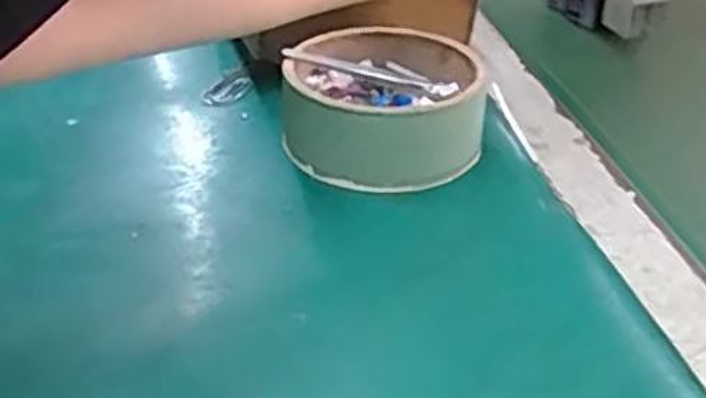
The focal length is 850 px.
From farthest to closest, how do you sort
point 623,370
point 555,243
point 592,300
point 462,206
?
point 462,206 > point 555,243 > point 592,300 > point 623,370

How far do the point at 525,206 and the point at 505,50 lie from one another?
0.220 meters

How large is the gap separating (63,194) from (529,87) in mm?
325

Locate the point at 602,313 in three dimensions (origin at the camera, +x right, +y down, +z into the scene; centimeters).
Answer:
(11.2, 5.1, 37.8)

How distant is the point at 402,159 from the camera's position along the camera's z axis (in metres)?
0.548

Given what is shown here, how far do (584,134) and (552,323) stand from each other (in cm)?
20.0

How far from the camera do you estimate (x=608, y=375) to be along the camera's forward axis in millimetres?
351

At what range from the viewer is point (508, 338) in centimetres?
38.1

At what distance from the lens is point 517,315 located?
1.293 feet

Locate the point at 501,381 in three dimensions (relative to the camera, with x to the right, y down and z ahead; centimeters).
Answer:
(6.4, 7.8, 36.2)

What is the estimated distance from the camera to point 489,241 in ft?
1.464

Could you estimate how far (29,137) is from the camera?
0.532 m

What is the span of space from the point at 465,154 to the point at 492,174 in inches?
1.51

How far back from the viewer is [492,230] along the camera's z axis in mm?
453

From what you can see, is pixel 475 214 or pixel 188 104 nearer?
pixel 475 214

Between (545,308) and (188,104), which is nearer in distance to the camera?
(545,308)

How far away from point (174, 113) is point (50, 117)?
3.10 inches

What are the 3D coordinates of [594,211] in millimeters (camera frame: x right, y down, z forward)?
(135, 7, 472)

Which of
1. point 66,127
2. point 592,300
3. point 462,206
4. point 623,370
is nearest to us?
point 623,370

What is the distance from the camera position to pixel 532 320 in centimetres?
38.8

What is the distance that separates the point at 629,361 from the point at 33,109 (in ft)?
1.323

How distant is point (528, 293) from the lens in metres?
0.403

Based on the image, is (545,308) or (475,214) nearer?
(545,308)
